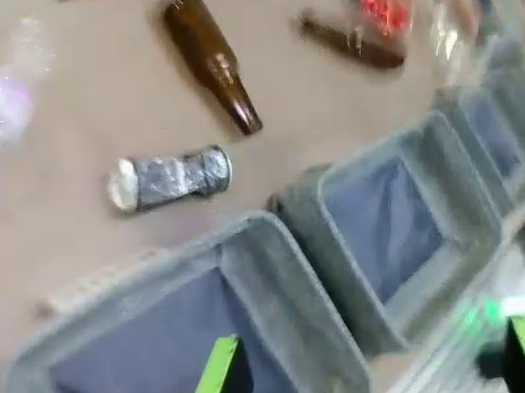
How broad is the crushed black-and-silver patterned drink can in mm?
42 mm
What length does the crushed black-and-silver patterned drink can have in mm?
122 mm
